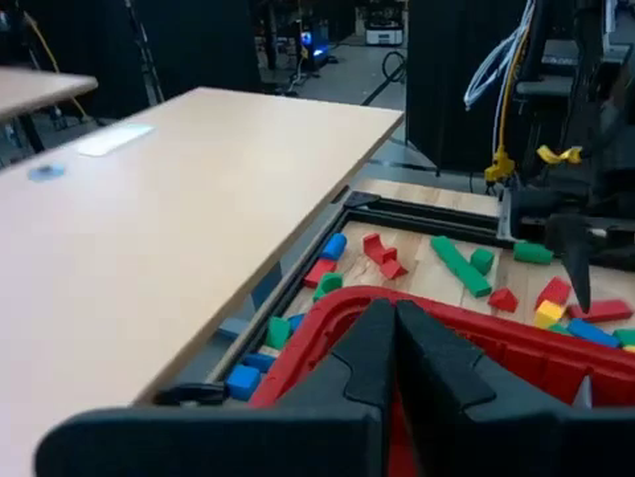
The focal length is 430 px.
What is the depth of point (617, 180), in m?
0.34
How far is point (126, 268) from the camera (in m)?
0.67
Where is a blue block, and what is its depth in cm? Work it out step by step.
Location: (245, 378)
Edges: (234, 398), (249, 367)
Size in pixels = sqrt((249 - 234)**2 + (398 - 367)**2) = 34 px
Physical size ~ 4.0 cm
Depth = focal length * physical size / size in pixels = 430 * 4.0 / 34 = 50.6 cm
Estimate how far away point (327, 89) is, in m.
4.14
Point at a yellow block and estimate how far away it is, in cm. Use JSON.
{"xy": [550, 312], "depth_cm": 60.8}
